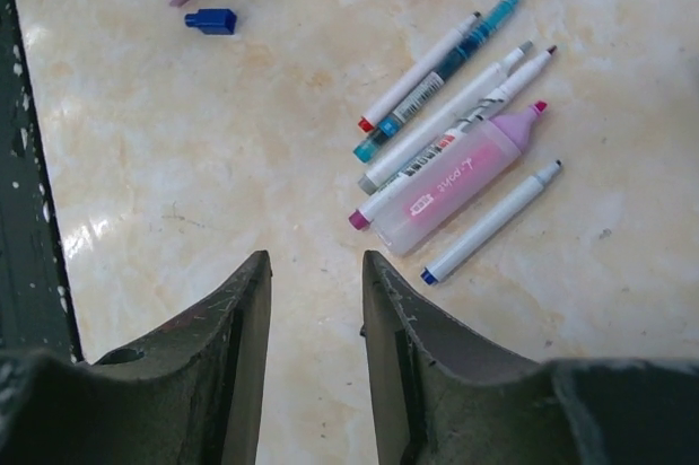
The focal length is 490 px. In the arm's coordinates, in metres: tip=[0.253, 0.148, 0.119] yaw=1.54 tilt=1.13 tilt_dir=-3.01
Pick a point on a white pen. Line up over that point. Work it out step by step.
White pen: at (437, 270)
Where the gripper would land: (387, 284)
Gap right in the image ≈ 0.027 m
Gap up in the image ≈ 0.006 m
Image right, in the arm's axes = (cos(yaw), sin(yaw)) = (cos(1.54), sin(1.54)) = (0.031, 1.000)
Image up, in the arm's axes = (-sin(yaw), cos(yaw)) = (-1.000, 0.031)
Move = gap right × image right + gap up × image up = 0.027 × (0.031, 1.000) + 0.006 × (-1.000, 0.031) = (-0.005, 0.027) m
Goal = tip + move = (0.253, 0.148) + (-0.005, 0.027) = (0.248, 0.175) m
Length of the move = √((-0.005)² + 0.027²) = 0.027 m
Lined up already (within 0.02 m)? 0.027 ≥ 0.02, so no
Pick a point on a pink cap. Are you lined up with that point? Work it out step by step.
Pink cap: at (358, 219)
Where the gripper would land: (387, 284)
Gap right in the image ≈ -0.013 m
Gap up in the image ≈ 0.033 m
Image right, in the arm's axes = (cos(yaw), sin(yaw)) = (cos(1.54), sin(1.54)) = (0.031, 1.000)
Image up, in the arm's axes = (-sin(yaw), cos(yaw)) = (-1.000, 0.031)
Move = gap right × image right + gap up × image up = -0.013 × (0.031, 1.000) + 0.033 × (-1.000, 0.031) = (-0.033, -0.012) m
Goal = tip + move = (0.253, 0.148) + (-0.033, -0.012) = (0.220, 0.136) m
Length of the move = √((-0.033)² + (-0.012)²) = 0.035 m
Lined up (within 0.02 m)? 0.035 ≥ 0.02, so no
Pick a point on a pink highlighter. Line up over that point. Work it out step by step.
Pink highlighter: at (487, 149)
Where the gripper would land: (387, 284)
Gap right in the image ≈ 0.053 m
Gap up in the image ≈ 0.062 m
Image right, in the arm's axes = (cos(yaw), sin(yaw)) = (cos(1.54), sin(1.54)) = (0.031, 1.000)
Image up, in the arm's axes = (-sin(yaw), cos(yaw)) = (-1.000, 0.031)
Move = gap right × image right + gap up × image up = 0.053 × (0.031, 1.000) + 0.062 × (-1.000, 0.031) = (-0.060, 0.055) m
Goal = tip + move = (0.253, 0.148) + (-0.060, 0.055) = (0.193, 0.203) m
Length of the move = √((-0.060)² + 0.055²) = 0.081 m
Lined up already (within 0.02 m)? 0.081 ≥ 0.02, so no
